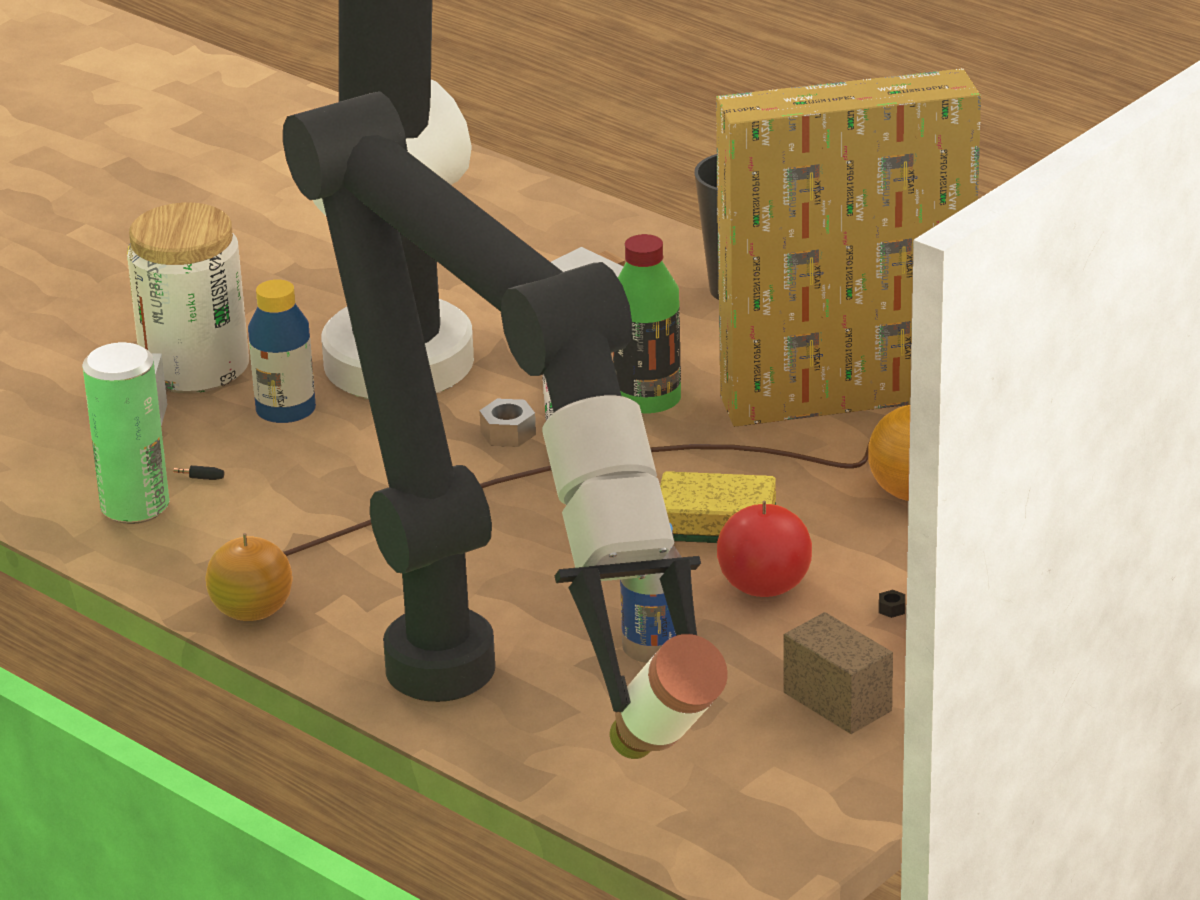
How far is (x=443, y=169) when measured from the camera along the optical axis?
276.3 cm

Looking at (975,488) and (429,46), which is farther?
(429,46)

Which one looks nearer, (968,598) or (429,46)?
(968,598)

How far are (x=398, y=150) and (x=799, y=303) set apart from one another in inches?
19.20

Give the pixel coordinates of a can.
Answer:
(126, 432)

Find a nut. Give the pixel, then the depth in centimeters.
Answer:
[892, 603], 254.5 centimeters

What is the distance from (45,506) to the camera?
2.71 metres

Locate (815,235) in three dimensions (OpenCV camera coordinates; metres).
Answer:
(0.166, -0.165, 2.700)

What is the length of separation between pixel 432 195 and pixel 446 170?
17.76 inches

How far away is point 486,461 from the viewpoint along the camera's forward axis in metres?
2.75

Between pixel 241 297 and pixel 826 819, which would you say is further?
pixel 241 297

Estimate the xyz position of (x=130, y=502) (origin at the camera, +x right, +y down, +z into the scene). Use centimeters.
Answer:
(-35.7, 4.0, 266.9)

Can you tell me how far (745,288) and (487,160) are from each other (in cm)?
53.3

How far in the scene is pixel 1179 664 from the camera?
2259mm

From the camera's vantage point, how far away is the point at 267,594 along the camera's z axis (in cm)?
253.8

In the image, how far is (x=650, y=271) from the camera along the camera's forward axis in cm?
274.6

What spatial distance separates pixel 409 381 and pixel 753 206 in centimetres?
40.1

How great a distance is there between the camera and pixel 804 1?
5.16 meters

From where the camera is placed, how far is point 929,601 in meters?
1.99
